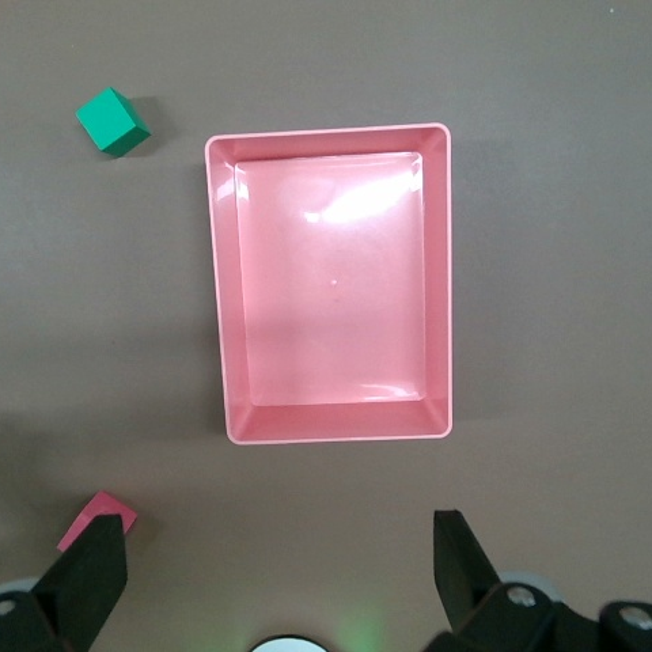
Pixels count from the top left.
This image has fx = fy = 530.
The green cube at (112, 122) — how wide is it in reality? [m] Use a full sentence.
The true width of the green cube at (112, 122) is 0.058 meters.
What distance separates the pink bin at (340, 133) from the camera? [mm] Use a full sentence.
The distance between the lens and the pink bin at (340, 133) is 520 millimeters.
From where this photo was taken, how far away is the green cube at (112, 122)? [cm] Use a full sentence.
Relative to the camera, the green cube at (112, 122) sits at a depth of 56.3 centimeters.
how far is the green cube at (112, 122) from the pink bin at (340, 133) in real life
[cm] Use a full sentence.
The vector from the pink bin at (340, 133) to the green cube at (112, 122) has a length of 24.9 centimeters.
